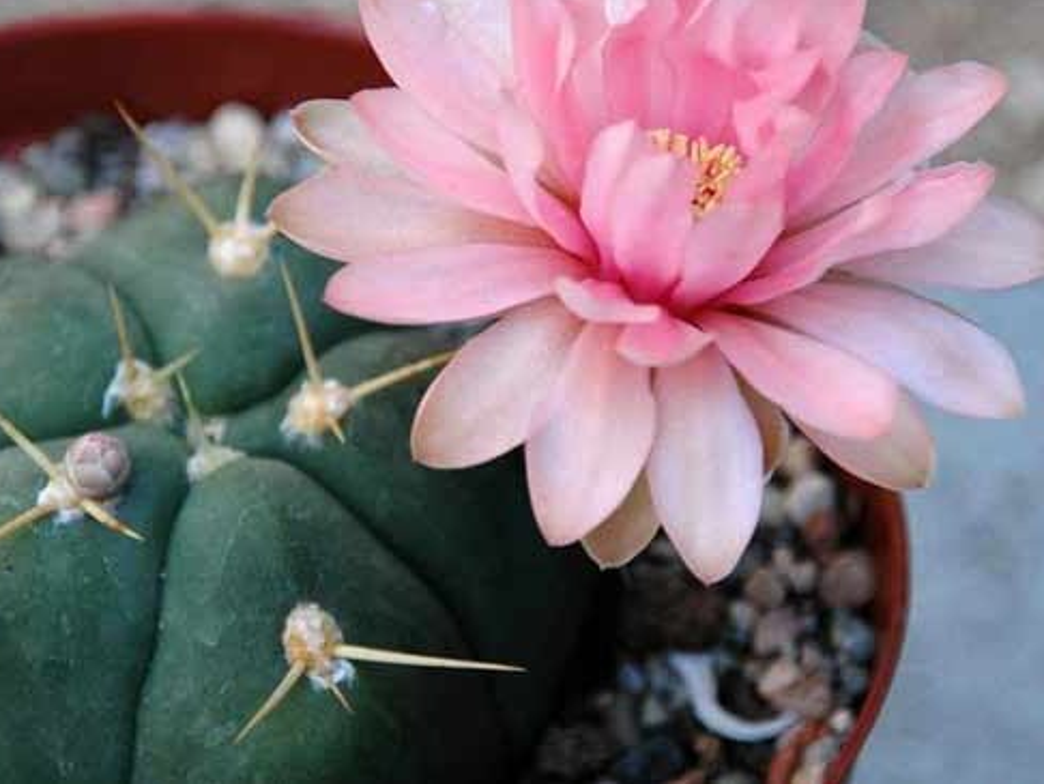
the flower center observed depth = 25.8 cm
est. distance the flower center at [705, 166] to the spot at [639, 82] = 1.0 cm
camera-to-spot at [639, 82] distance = 25.5 cm
